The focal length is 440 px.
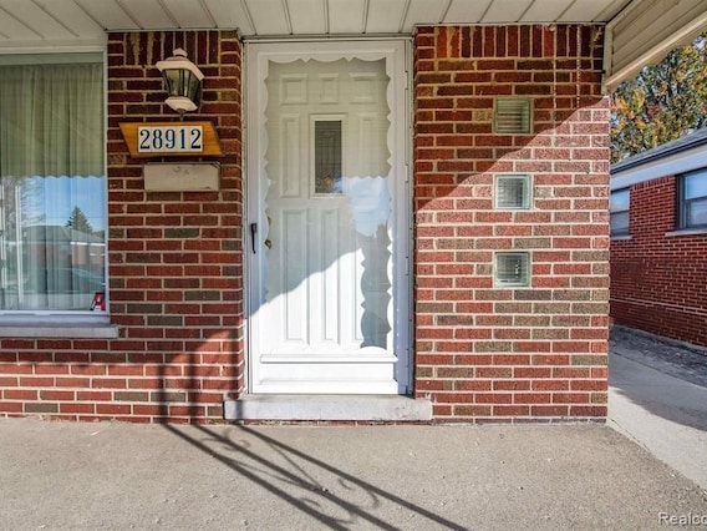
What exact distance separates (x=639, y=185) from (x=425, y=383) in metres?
7.51

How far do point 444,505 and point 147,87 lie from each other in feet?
11.0

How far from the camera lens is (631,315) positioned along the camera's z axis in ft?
28.8

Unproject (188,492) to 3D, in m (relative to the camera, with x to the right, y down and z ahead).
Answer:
(-0.91, 1.25, 2.41)

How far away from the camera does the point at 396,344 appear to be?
3.45 m

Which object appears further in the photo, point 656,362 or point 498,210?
point 656,362

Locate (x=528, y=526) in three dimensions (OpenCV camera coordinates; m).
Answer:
(0.86, 1.28, 2.20)

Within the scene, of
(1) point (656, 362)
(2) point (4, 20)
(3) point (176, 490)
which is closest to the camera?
(3) point (176, 490)

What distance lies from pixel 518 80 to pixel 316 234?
1.85 m

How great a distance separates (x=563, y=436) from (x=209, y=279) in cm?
272

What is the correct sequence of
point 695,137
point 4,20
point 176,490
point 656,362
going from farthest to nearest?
point 695,137 > point 656,362 > point 4,20 > point 176,490

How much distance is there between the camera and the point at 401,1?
113 inches

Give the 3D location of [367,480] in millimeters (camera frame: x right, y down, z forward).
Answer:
(80, 1236, 2553)

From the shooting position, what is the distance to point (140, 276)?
3205 mm

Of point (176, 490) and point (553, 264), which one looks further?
point (553, 264)

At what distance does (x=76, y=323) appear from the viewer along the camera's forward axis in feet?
10.8

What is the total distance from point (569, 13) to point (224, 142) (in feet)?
8.36

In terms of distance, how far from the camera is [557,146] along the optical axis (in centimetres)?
325

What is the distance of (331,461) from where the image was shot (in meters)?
2.74

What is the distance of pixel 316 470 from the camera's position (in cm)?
264

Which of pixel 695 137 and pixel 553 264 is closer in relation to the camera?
pixel 553 264

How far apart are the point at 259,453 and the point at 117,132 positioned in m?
2.48

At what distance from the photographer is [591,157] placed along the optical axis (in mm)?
3243
